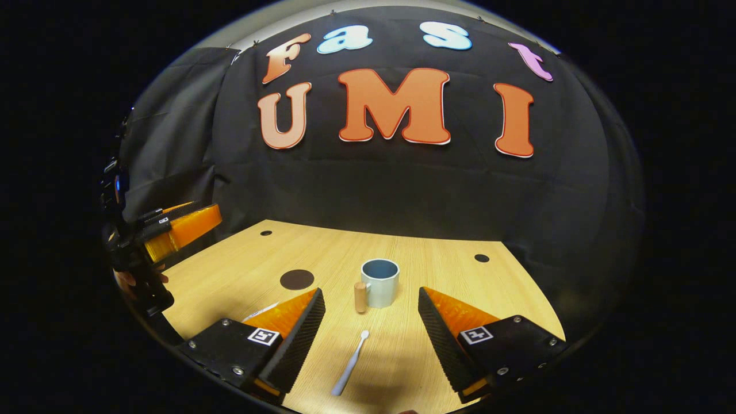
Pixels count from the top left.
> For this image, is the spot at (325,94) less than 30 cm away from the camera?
No
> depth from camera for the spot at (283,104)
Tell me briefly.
Depth: 57.3 cm.
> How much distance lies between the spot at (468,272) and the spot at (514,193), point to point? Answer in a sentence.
It's about 36.1 cm.
